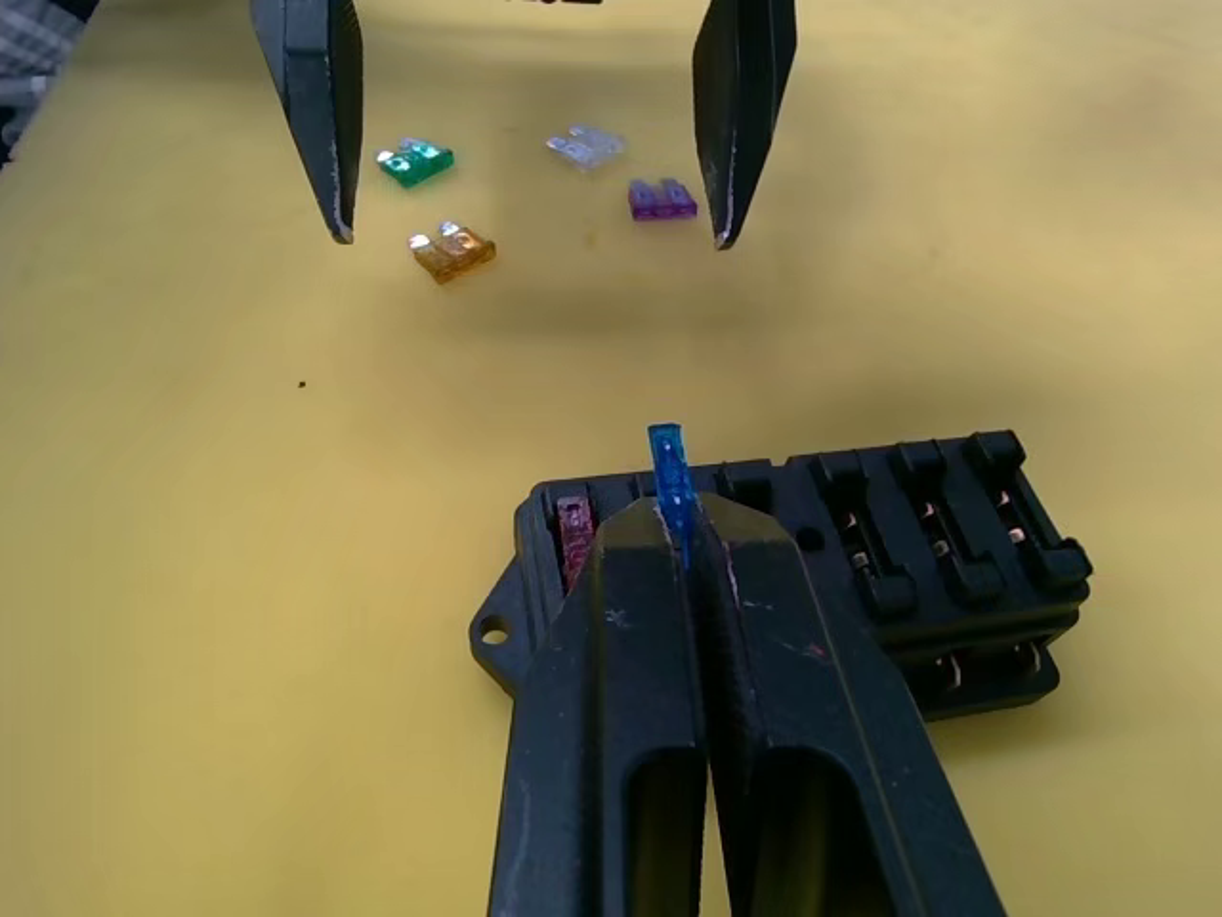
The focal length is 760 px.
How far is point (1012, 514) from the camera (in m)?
0.135
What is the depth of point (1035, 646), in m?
0.133
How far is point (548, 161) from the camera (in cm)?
23.1
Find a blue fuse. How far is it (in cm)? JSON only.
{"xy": [676, 497], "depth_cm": 9.6}
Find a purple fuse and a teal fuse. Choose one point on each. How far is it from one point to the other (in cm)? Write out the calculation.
Purple fuse: at (652, 201), depth ≈ 21.8 cm
Teal fuse: at (417, 161), depth ≈ 21.8 cm
Offset across the image ≈ 6.9 cm
Depth offset = 21.8 - 21.8 = 0.0 cm
Total distance = sqrt(offset across the image^2 + depth offset^2) = sqrt(6.9^2 + 0.0^2) = 6.9 cm
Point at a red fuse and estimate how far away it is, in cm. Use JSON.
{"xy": [575, 514], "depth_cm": 13.4}
